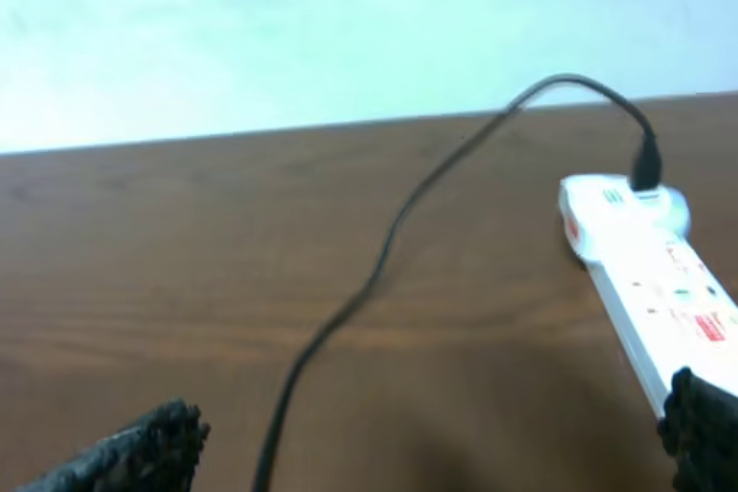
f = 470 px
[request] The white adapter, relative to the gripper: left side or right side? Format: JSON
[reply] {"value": "right"}
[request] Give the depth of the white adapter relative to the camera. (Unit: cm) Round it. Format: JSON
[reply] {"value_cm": 25}
